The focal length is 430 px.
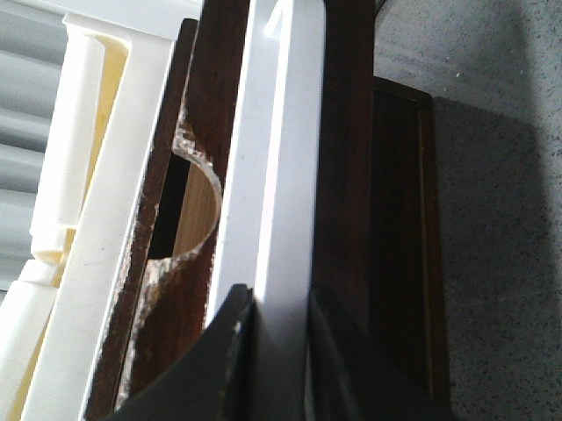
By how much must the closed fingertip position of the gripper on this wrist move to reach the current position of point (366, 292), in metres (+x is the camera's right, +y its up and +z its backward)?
(0.027, 0.002, -0.020)

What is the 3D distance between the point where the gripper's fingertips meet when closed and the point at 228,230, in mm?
30

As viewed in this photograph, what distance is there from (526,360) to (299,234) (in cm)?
18.9

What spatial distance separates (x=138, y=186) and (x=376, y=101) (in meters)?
0.187

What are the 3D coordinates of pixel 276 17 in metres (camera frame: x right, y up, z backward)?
(-0.002, 0.058, -0.144)

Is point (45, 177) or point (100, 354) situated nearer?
point (100, 354)

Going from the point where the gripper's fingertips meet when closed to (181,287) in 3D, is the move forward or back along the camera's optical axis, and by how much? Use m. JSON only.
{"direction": "forward", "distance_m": 0.018}

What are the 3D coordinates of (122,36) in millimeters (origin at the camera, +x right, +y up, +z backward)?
(-107, 106, -295)

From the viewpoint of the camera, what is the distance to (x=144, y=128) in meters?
0.273

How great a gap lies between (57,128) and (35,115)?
66.1 centimetres

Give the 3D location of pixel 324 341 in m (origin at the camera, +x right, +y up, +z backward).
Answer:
(0.009, -0.030, -0.088)

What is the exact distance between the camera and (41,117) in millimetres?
807

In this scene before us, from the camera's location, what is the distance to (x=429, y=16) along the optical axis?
40.2 cm

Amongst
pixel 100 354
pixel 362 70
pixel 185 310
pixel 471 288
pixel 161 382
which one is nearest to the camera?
pixel 161 382

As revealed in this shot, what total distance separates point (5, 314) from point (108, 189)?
8.2 cm

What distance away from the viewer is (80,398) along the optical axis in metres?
0.216

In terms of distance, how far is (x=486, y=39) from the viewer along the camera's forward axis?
0.316m

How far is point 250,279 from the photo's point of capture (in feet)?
0.426

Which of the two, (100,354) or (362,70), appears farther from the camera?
(100,354)

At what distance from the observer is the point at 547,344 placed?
21.7 cm

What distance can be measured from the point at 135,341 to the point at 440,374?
0.699 feet

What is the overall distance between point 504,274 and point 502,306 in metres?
0.018

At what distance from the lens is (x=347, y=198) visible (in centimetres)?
14.4

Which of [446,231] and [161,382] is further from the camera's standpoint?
[446,231]

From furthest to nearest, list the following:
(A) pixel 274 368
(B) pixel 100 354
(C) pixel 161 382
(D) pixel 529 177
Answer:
1. (D) pixel 529 177
2. (B) pixel 100 354
3. (A) pixel 274 368
4. (C) pixel 161 382

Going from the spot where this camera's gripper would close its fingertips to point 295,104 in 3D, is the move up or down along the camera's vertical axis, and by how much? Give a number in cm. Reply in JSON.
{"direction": "up", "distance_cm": 5.6}

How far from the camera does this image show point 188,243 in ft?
0.594
